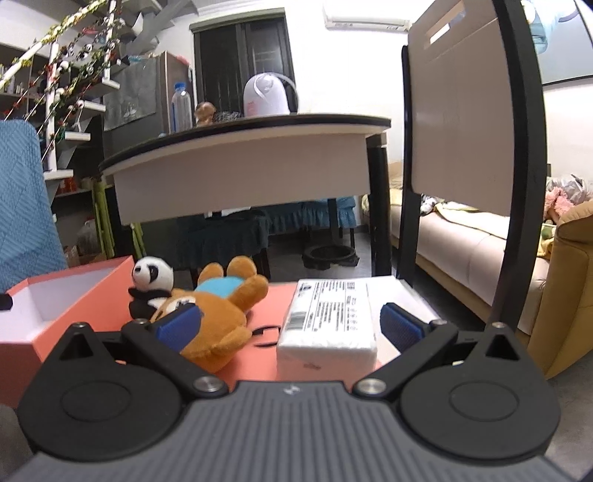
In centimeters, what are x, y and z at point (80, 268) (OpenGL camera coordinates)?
(-40.8, -5.4, -42.6)

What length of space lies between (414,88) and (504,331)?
496 mm

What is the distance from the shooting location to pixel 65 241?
1810 mm

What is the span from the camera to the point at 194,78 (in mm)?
2041

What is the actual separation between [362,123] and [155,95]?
170.7cm

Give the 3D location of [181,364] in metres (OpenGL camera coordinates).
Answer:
(-0.028, -0.032, -0.063)

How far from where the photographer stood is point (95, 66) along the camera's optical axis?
1164 millimetres

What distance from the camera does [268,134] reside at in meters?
0.516

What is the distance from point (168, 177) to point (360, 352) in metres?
0.591

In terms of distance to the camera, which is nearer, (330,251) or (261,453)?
(261,453)

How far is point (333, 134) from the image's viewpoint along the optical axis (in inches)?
23.16

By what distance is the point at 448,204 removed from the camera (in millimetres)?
1100

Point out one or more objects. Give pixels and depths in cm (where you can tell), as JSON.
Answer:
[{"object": "small panda", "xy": [152, 285], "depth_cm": 31.8}, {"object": "brown bear", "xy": [214, 326], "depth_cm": 23.8}, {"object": "pink lid", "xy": [274, 296]}, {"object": "white wrapped packet", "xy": [330, 319], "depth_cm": 24.3}]

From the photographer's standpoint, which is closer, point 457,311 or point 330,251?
point 457,311

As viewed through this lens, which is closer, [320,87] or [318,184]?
[318,184]

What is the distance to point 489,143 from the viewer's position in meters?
0.238

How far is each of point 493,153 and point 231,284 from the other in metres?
0.354

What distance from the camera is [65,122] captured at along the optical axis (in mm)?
1015
